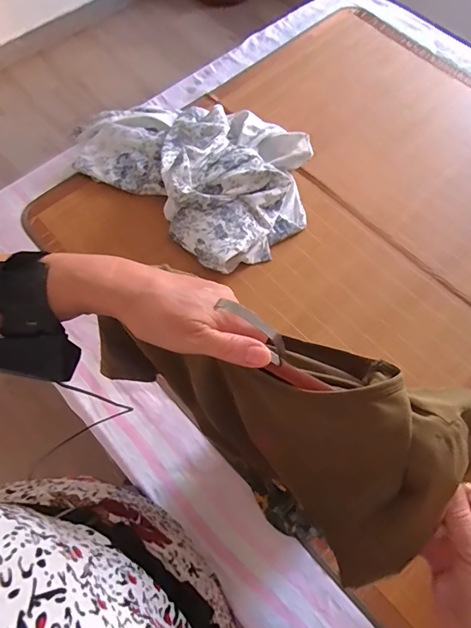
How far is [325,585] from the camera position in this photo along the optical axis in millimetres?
824

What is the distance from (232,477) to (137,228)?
0.709 m

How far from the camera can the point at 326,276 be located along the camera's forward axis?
3.627 feet

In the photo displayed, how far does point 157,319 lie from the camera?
292 mm

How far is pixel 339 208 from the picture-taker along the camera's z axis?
1.209 m

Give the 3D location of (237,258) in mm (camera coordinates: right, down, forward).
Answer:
(5, -145, 1056)

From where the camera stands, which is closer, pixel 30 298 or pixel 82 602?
pixel 82 602

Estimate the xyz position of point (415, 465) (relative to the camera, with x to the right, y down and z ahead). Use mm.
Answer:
(128, 108, 291)

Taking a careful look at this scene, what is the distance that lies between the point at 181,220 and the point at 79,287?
2.766 ft

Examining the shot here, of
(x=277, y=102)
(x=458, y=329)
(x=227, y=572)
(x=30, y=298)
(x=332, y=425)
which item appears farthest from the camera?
(x=277, y=102)

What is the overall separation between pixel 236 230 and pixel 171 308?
0.789m

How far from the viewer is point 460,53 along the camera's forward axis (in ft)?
4.782

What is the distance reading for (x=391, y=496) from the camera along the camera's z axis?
306mm

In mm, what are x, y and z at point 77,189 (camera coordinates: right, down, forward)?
(-459, -361, 1181)

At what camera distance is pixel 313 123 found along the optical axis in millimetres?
1364

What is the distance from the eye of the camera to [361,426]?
12.44 inches

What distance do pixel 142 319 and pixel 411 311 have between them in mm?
948

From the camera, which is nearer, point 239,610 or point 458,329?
point 239,610

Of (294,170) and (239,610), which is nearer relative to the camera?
(239,610)

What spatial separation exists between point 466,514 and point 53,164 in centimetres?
133.5

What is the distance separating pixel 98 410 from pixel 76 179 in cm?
67.0

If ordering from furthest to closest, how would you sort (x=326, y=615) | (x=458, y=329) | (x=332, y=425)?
(x=458, y=329)
(x=326, y=615)
(x=332, y=425)

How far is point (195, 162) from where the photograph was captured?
3.629 feet
